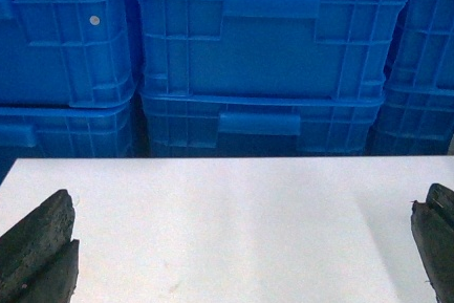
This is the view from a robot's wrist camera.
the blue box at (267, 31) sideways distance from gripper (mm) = 56 right
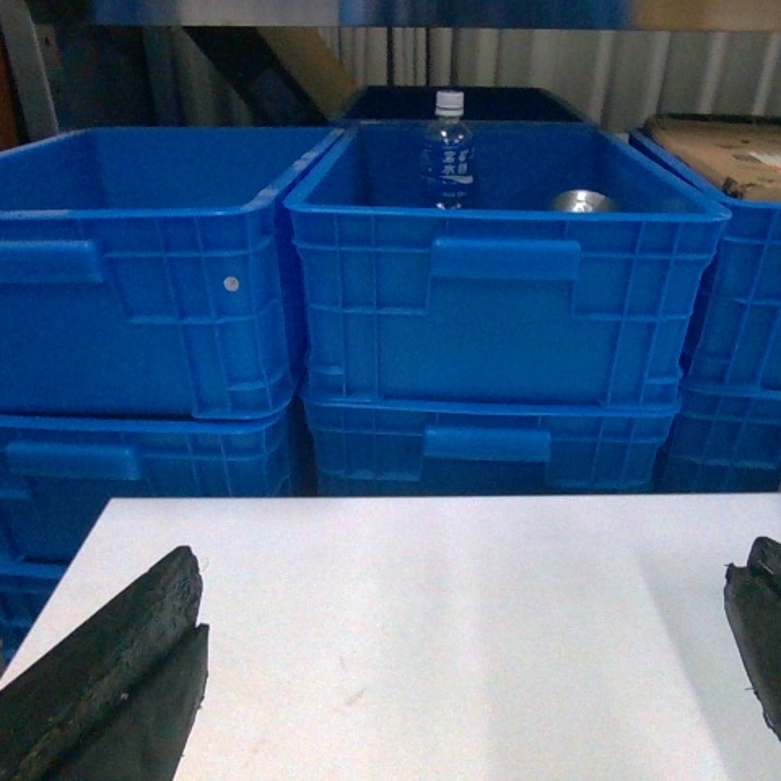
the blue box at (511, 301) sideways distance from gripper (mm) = 64 right
